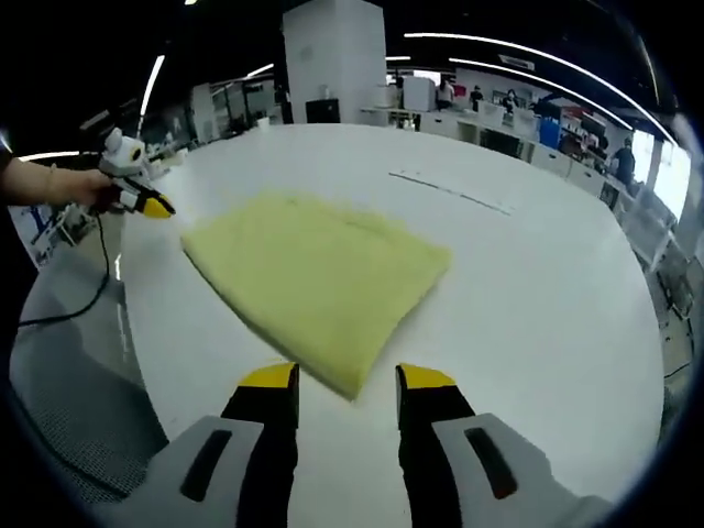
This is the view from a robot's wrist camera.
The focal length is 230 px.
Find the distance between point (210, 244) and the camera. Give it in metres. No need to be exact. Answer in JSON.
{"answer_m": 0.32}
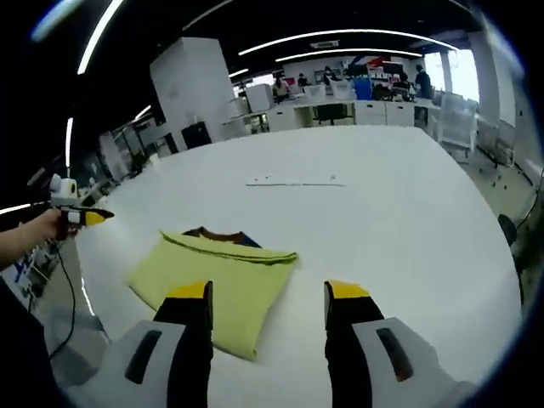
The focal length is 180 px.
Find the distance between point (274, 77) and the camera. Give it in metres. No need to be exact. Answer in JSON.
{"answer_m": 4.24}
